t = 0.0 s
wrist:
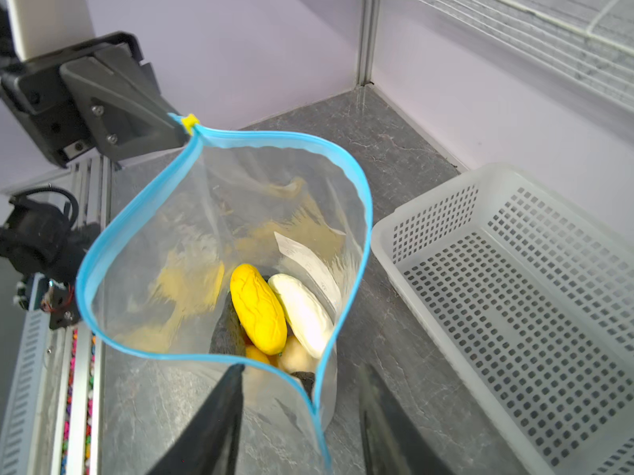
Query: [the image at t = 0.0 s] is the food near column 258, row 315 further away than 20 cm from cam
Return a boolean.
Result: true
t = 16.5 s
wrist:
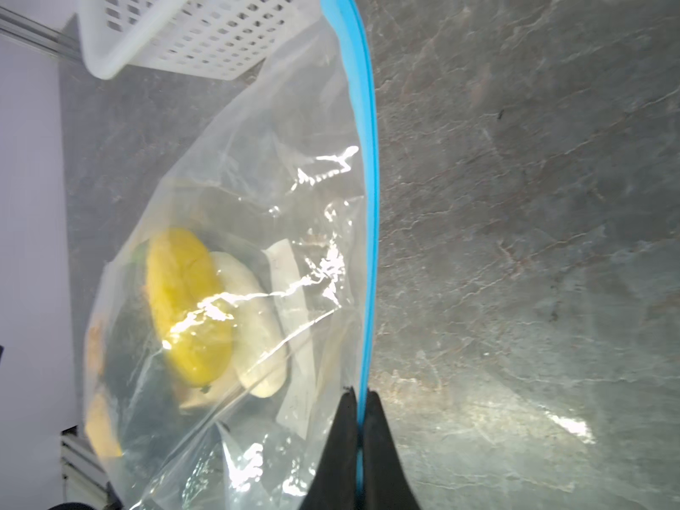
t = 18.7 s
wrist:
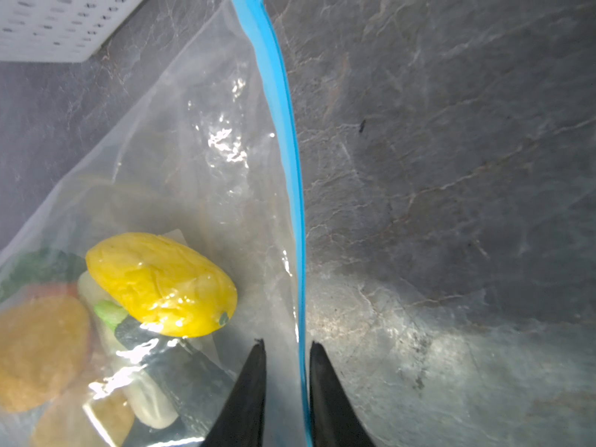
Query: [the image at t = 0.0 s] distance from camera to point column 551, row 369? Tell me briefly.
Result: 36.8 cm.
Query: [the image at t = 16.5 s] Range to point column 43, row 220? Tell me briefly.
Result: Maybe 59.4 cm.
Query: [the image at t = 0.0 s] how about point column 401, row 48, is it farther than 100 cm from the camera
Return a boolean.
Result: false
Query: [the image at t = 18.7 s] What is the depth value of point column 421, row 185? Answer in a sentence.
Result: The depth is 10.8 cm.
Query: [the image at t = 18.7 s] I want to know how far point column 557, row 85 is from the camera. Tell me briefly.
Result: Maybe 8.5 cm.
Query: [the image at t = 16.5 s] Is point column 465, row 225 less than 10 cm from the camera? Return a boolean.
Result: false
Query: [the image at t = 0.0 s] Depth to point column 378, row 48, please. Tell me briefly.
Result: 70.5 cm.
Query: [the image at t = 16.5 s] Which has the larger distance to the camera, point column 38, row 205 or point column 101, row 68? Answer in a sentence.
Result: Point column 38, row 205 is further.
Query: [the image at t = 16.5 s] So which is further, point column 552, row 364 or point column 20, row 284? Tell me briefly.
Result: Probably point column 20, row 284.
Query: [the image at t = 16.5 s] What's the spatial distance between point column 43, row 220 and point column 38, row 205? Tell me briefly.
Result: Estimated: 2.8 cm.
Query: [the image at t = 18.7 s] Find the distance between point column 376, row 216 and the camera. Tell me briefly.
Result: Somewhere near 11.8 cm.
